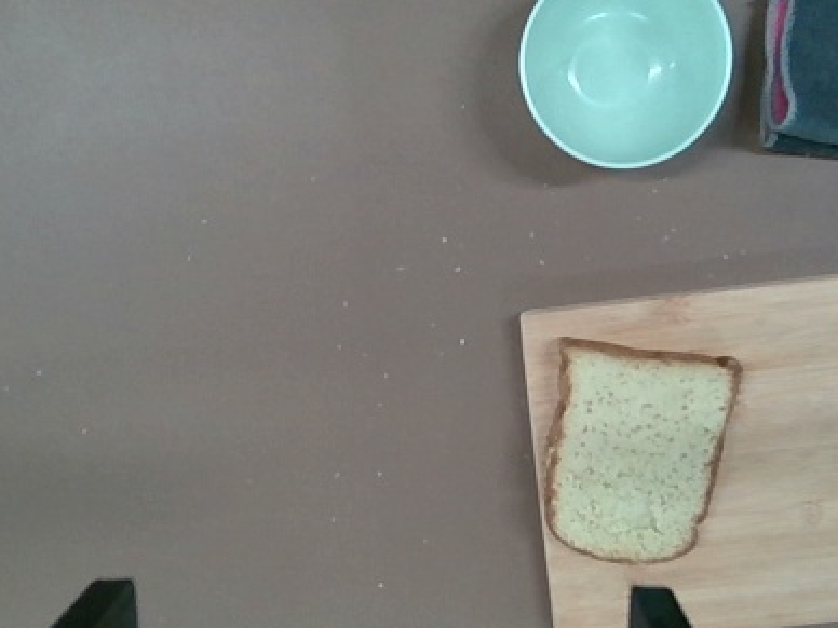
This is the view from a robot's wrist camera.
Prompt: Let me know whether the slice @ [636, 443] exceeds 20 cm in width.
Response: No.

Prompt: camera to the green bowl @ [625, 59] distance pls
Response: 51.1 cm.

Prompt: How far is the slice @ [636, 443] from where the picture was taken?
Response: 54.0 cm.

